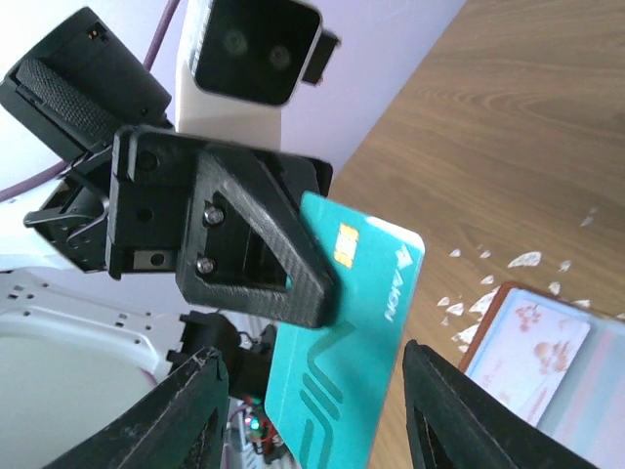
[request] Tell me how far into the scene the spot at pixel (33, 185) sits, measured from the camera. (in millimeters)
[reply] ~294 millimeters.
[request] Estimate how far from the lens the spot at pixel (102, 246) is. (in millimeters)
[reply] ~258 millimeters.
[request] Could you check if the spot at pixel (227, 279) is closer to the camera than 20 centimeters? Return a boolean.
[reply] True
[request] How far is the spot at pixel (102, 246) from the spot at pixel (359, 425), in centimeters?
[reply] ~22.6 centimeters.
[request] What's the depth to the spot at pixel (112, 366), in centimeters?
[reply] ~79.0 centimeters.
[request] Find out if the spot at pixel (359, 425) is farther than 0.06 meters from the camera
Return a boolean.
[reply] True
